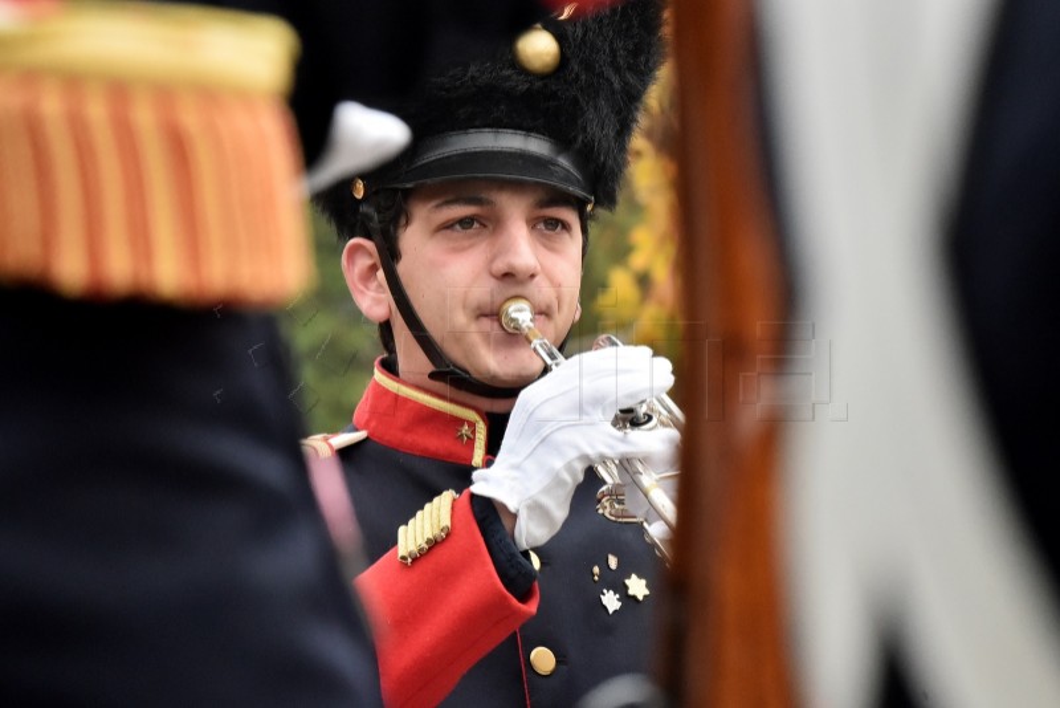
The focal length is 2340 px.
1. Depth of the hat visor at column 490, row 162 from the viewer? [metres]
1.849 metres
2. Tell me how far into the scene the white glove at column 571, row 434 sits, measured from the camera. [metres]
1.722 metres
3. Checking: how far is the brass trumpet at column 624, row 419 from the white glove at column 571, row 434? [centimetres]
6.2 centimetres
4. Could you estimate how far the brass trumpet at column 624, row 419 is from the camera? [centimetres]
176.8 centimetres
